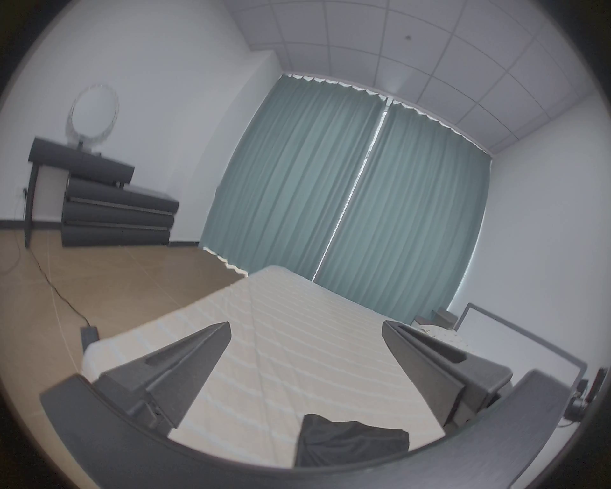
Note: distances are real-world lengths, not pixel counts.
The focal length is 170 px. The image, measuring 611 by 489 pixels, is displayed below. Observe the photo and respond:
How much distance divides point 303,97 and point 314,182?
131.0 cm

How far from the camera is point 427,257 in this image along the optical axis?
1.59 m

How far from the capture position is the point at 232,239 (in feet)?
6.53

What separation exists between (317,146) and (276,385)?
210.9 centimetres

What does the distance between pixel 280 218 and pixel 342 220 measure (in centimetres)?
70.2

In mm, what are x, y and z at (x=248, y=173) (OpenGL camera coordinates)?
(-720, 907, -1925)

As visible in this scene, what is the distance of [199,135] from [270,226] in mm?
1429

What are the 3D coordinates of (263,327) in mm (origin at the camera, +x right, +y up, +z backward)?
(-161, -322, -592)

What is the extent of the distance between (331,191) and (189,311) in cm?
167.3

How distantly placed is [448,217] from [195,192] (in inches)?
117.91

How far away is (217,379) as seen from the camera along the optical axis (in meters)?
0.30

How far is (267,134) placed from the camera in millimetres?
1879

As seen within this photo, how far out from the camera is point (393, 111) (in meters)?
1.58

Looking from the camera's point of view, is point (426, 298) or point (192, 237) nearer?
point (426, 298)

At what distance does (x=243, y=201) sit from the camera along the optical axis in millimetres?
1942

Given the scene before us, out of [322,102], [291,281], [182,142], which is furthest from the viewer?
[322,102]

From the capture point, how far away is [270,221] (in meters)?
1.89

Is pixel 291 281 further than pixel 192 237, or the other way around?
pixel 192 237

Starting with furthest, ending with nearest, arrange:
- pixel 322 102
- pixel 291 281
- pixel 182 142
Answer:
1. pixel 322 102
2. pixel 182 142
3. pixel 291 281

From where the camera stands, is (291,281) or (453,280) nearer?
(291,281)

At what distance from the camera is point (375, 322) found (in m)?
1.12

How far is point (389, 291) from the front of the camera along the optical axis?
1.68m

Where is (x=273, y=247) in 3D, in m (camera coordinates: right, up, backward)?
(-0.361, -0.024, -1.891)
